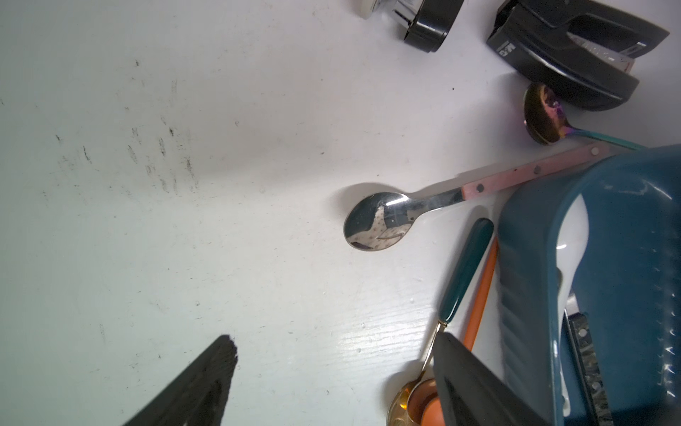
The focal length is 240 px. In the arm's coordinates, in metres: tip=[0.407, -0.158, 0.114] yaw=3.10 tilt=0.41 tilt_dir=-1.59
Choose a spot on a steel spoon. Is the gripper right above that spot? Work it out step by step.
Steel spoon: pixel (381, 218)
Where the gripper would land: (339, 267)
Offset right in the image ≈ 0.031 m
Offset up in the image ≈ 0.040 m
Image right, in the arm's axes = (cos(yaw), sin(yaw)) = (cos(3.10), sin(3.10)) = (-0.999, 0.042)
Image up, in the arm's axes = (-sin(yaw), cos(yaw)) = (-0.042, -0.999)
Move = offset right × image right + offset up × image up = 0.031 × (-0.999, 0.042) + 0.040 × (-0.042, -0.999) = (-0.033, -0.039) m
Goal = tip + move = (0.407, -0.158) + (-0.033, -0.039) = (0.374, -0.197) m
Length of the move = √((-0.033)² + (-0.039)²) = 0.051 m
Lined up (within 0.02 m)? 0.051 ≥ 0.02, so no
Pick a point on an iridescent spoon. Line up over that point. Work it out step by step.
Iridescent spoon: pixel (547, 125)
Where the gripper would land: (339, 267)
Offset right in the image ≈ 0.156 m
Offset up in the image ≈ 0.105 m
Image right, in the arm's axes = (cos(yaw), sin(yaw)) = (cos(3.10), sin(3.10)) = (-0.999, 0.042)
Image up, in the arm's axes = (-sin(yaw), cos(yaw)) = (-0.042, -0.999)
Move = offset right × image right + offset up × image up = 0.156 × (-0.999, 0.042) + 0.105 × (-0.042, -0.999) = (-0.160, -0.098) m
Goal = tip + move = (0.407, -0.158) + (-0.160, -0.098) = (0.247, -0.256) m
Length of the move = √((-0.160)² + (-0.098)²) = 0.188 m
Lined up before moving (within 0.02 m)? 0.188 ≥ 0.02, so no
